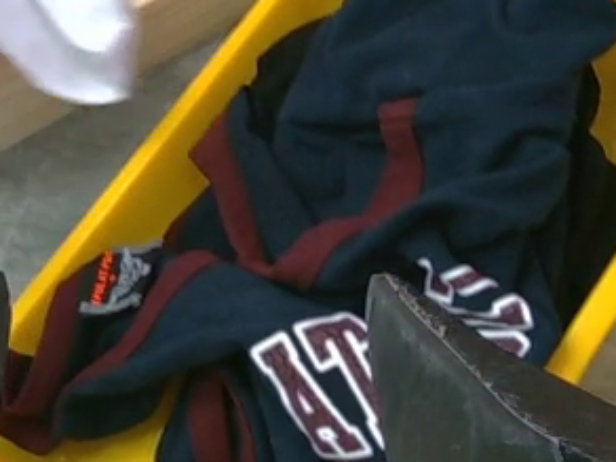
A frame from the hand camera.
Of the surface at (245, 239) and the surface at (475, 452), the one with the larger depth is the surface at (245, 239).
The distance from the camera to the surface at (186, 203) minus the distance to the surface at (553, 380) comes out to 14.6 inches.
The actual distance between the surface at (245, 239) and the surface at (186, 203) is close to 2.9 inches.
Seen from the camera, of the surface at (433, 353) and the surface at (197, 146) the further one is the surface at (197, 146).
The depth of the surface at (260, 53) is 18.6 inches.
